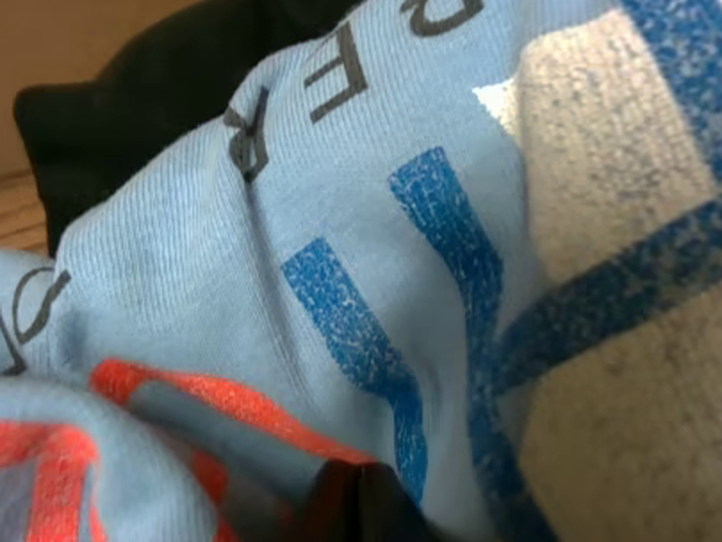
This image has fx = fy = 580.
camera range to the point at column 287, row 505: 109 mm
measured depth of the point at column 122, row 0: 189 mm
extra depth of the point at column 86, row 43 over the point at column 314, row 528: 134 mm
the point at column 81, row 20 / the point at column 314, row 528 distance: 191 mm
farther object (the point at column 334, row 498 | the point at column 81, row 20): The point at column 81, row 20
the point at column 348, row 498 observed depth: 78 mm
